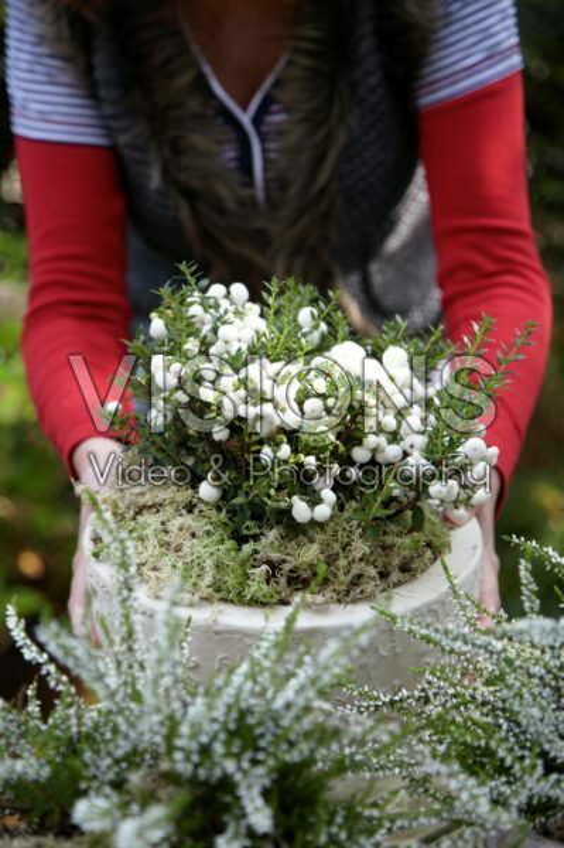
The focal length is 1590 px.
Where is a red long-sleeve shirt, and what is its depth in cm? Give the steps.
Pixel: (458, 226)
Edges: (30, 290), (530, 231)
Apparent size = sqrt((530 - 30)^2 + (290 - 231)^2) = 503 px
Real size: about 49.9 cm
Depth = focal length * real size / apparent size = 1590 * 49.9 / 503 = 157.7 cm
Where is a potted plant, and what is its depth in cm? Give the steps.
Pixel: (296, 469)
Edges: (105, 469), (486, 491)
Apparent size = sqrt((486 - 105)^2 + (491 - 469)^2) = 382 px
Real size: about 28.4 cm
Depth = focal length * real size / apparent size = 1590 * 28.4 / 382 = 118.2 cm
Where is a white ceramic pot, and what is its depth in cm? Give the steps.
Pixel: (315, 625)
Edges: (95, 622), (477, 591)
Apparent size = sqrt((477 - 95)^2 + (622 - 591)^2) = 383 px
Real size: about 28.1 cm
Depth = focal length * real size / apparent size = 1590 * 28.1 / 383 = 116.7 cm
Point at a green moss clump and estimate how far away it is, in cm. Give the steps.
Pixel: (267, 553)
Edges: (98, 544), (443, 553)
Apparent size = sqrt((443 - 98)^2 + (553 - 544)^2) = 345 px
Real size: about 25.8 cm
Depth = focal length * real size / apparent size = 1590 * 25.8 / 345 = 118.9 cm
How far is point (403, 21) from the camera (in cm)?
153.1
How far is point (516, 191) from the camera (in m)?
1.579
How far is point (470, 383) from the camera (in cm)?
118.5
